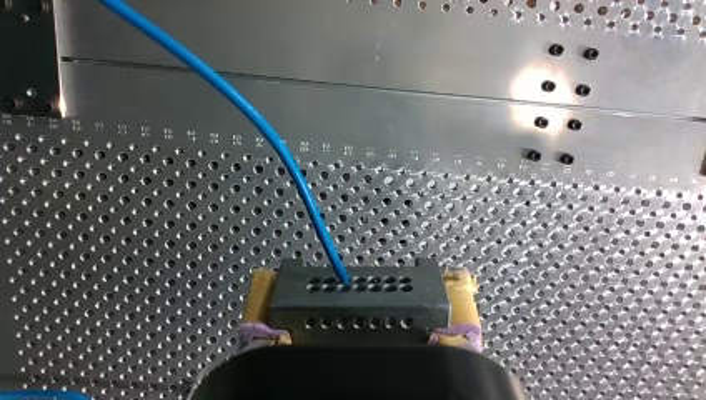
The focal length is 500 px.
How long would a straight line from the point at (64, 59) to the point at (640, 134) be? Give it in millimeters. Answer in a sentence.

It's about 503 mm.

I'd like the distance from the camera to the point at (10, 97). Give it in millimeters. Tell me briefly.

Approximately 427 mm.

which is nearer, the point at (640, 134) or the point at (55, 382)
Answer in a sentence.

It's the point at (640, 134).

the depth at the point at (407, 157)? Give it in millimeters. Answer in a sentence.

It's roughly 452 mm from the lens.

Could you figure out which of the point at (64, 59) and the point at (510, 322) is farther away? Answer in a sentence.

The point at (510, 322) is farther.

Determine whether the point at (197, 124) is positioned at a distance of less than 200 mm from the camera.

No

